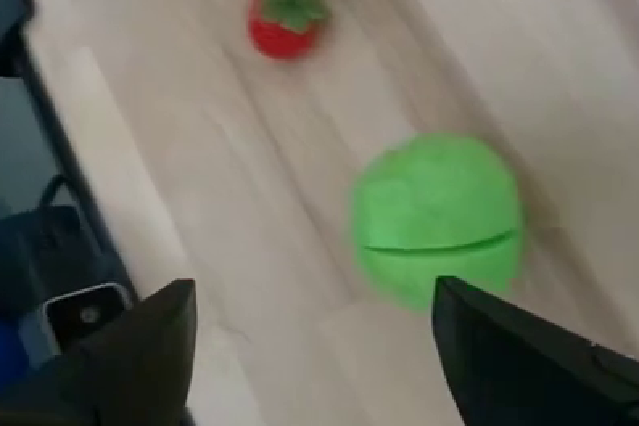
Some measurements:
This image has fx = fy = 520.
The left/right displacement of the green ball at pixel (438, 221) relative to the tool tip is 3.4 centimeters to the right.
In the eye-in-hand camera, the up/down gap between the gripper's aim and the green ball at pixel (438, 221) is 0.7 centimeters up.
